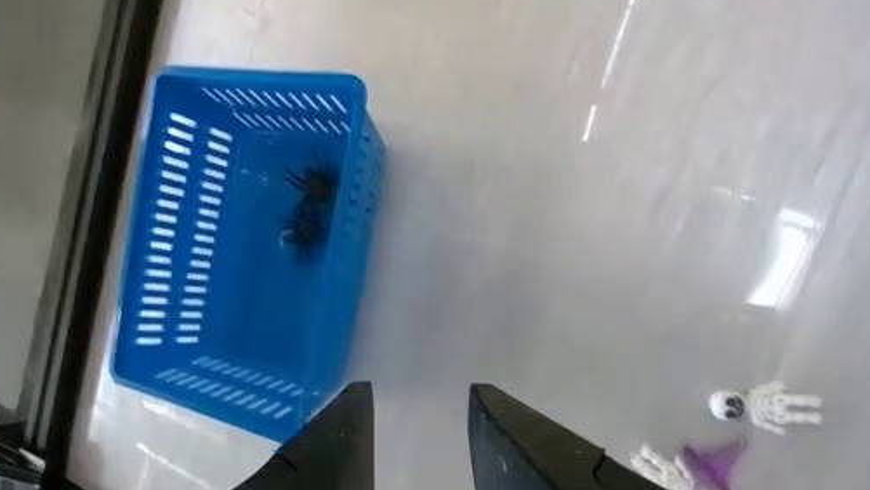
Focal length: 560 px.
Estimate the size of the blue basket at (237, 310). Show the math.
True size ≈ 15.1 cm
Opposite edges: (217, 417), (277, 73)
Apparent size = √((277 - 217)² + (417 - 73)²) = 349 px
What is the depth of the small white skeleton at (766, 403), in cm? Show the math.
True size ≈ 1.8 cm
Opposite edges: (761, 428), (772, 382)
Apparent size = √((772 - 761)² + (428 - 382)²) = 47 px
Distance = focal length · true size / apparent size = 560 · 1.8 / 47 = 21.4 cm
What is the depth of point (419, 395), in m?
0.272
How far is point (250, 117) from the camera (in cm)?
28.5
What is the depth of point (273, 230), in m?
0.299
